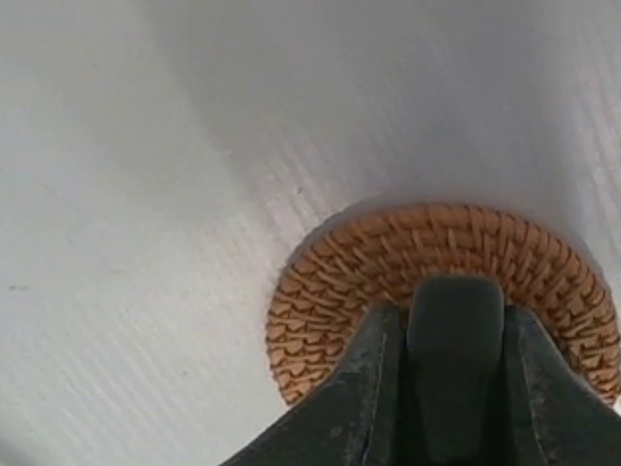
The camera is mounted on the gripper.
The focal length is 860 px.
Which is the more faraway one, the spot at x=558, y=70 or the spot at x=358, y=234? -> It's the spot at x=358, y=234.
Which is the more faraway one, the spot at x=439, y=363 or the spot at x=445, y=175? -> It's the spot at x=445, y=175.
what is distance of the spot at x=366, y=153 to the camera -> The spot at x=366, y=153 sits about 8.2 inches away.
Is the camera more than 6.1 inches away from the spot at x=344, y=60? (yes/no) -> yes
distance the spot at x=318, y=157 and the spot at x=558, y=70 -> Approximately 2.4 inches.
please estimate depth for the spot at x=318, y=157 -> Close to 8.3 inches.
